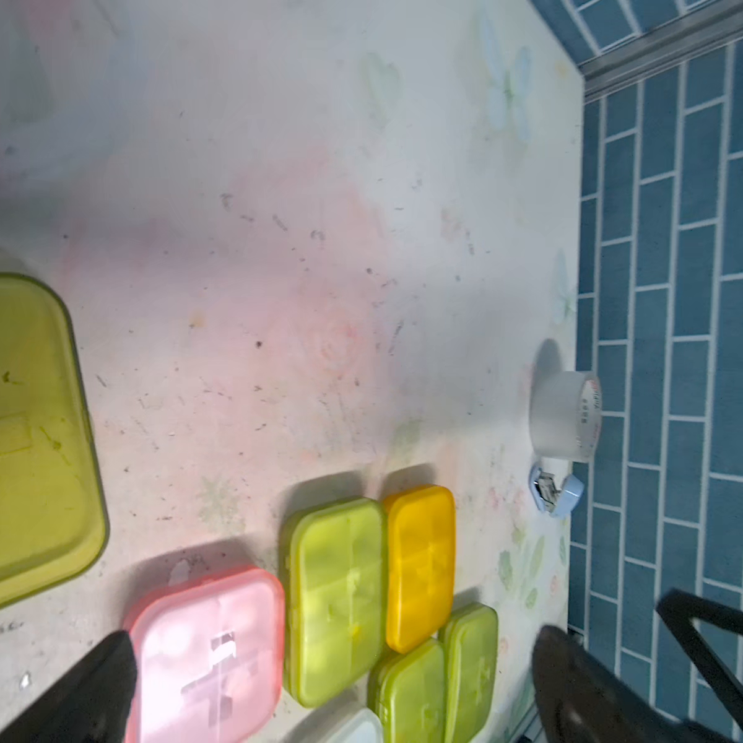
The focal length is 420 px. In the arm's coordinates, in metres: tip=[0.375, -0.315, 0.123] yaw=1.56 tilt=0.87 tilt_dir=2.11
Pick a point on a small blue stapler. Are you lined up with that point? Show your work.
Small blue stapler: at (555, 493)
Going straight down, the gripper lands at: (144, 517)
Offset right in the image ≈ 0.435 m
Offset up in the image ≈ -0.069 m (measured parallel to the ground, though from here the point appears above the landing spot)
Image right, in the arm's axes = (cos(yaw), sin(yaw)) = (cos(1.56), sin(1.56)) = (0.011, 1.000)
Image up, in the arm's axes = (-sin(yaw), cos(yaw)) = (-1.000, 0.011)
Move = offset right * image right + offset up * image up = 0.435 * (0.011, 1.000) + (-0.069) * (-1.000, 0.011) = (0.074, 0.434) m
Goal = tip + move = (0.375, -0.315) + (0.074, 0.434) = (0.449, 0.119) m
Distance to move = sqrt(0.074^2 + 0.434^2) = 0.440 m
Lined up (within 0.02 m)? 0.440 >= 0.02, so no
